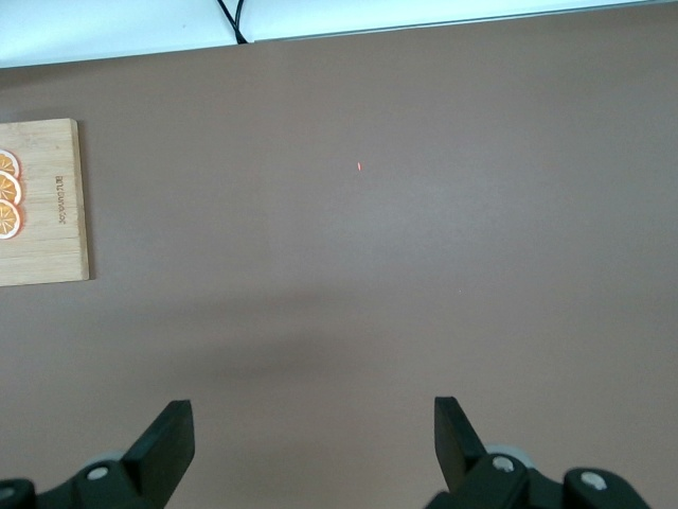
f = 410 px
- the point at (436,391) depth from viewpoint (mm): 598
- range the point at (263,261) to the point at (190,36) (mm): 345
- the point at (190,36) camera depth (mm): 593
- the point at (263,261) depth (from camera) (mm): 602
